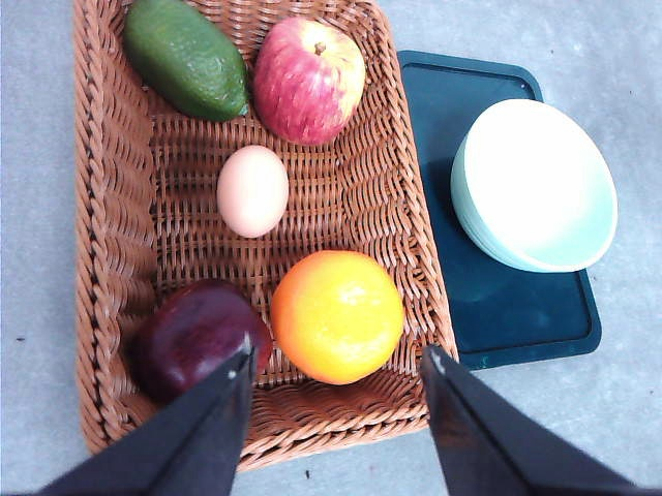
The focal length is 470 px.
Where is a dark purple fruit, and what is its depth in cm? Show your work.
Pixel: (205, 320)
Edges: (131, 358), (259, 316)
Size in the image = sqrt((259 - 131)**2 + (358 - 316)**2) = 135 px
Real size ~ 6.4 cm
Distance = focal length * real size / size in the image = 470 * 6.4 / 135 = 22.3 cm
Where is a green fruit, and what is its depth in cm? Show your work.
Pixel: (178, 51)
Edges: (159, 93), (215, 27)
Size in the image = sqrt((215 - 159)**2 + (93 - 27)**2) = 87 px
Real size ~ 5.4 cm
Distance = focal length * real size / size in the image = 470 * 5.4 / 87 = 29.2 cm
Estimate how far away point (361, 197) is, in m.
0.33
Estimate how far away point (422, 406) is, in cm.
26.2
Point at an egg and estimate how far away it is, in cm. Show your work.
Pixel: (253, 190)
Edges: (252, 146), (252, 237)
Size in the image = 237 - 146 = 91 px
Real size ~ 5.7 cm
Distance = focal length * real size / size in the image = 470 * 5.7 / 91 = 29.4 cm
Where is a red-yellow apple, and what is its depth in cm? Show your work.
Pixel: (308, 80)
Edges: (288, 140), (326, 26)
Size in the image = sqrt((326 - 288)**2 + (140 - 26)**2) = 120 px
Real size ~ 7.5 cm
Distance = focal length * real size / size in the image = 470 * 7.5 / 120 = 29.4 cm
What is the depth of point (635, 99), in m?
0.52
